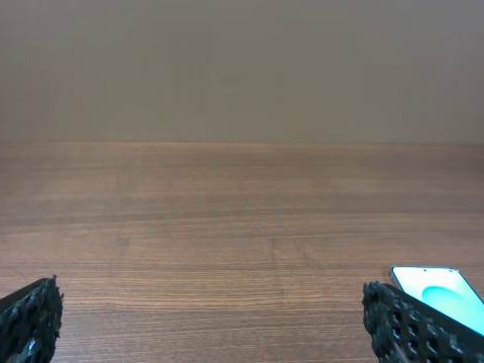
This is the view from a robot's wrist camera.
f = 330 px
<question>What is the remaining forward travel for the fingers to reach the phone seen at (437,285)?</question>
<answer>Counting only the direction the gripper points, the phone seen at (437,285) is ahead of the jaw tips by 17.0 centimeters.</answer>
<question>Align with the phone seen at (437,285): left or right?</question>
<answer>Relative to the gripper, the phone seen at (437,285) is on the right.</answer>
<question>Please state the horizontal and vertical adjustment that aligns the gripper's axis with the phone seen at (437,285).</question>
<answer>To line the gripper up with the phone seen at (437,285) in its own frame, it should move 21.4 centimeters right and 15.8 centimeters down.</answer>
